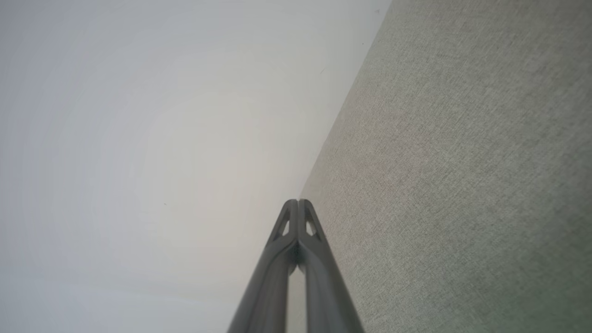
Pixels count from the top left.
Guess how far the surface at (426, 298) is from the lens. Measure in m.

0.146 m

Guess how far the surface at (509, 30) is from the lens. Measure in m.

0.133 m

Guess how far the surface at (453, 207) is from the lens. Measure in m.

0.143 m

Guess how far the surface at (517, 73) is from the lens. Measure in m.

0.124 m

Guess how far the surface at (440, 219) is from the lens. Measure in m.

0.149 m

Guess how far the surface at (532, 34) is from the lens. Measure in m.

0.120 m

